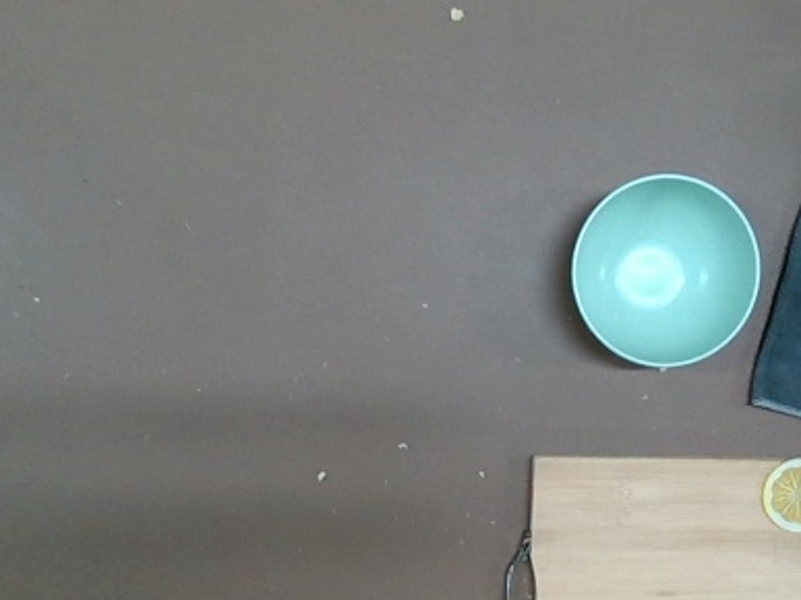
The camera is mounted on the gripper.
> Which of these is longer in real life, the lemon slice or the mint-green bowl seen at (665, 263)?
the mint-green bowl
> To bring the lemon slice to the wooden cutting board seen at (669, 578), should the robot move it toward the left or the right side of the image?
left
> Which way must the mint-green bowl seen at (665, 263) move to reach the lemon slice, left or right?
right
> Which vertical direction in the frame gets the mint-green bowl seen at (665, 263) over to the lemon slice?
down
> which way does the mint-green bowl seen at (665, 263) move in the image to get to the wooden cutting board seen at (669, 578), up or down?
down
